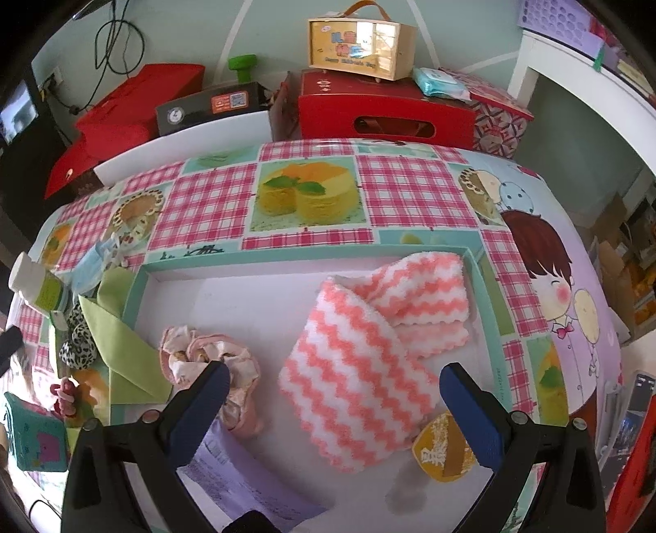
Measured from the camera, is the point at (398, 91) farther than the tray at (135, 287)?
Yes

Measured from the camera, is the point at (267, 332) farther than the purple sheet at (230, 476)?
Yes

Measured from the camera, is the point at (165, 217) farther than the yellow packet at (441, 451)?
Yes

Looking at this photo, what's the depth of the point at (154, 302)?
Somewhere near 19.1 centimetres.

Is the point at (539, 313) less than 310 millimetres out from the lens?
Yes

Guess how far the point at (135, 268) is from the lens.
Approximately 21.5 centimetres.

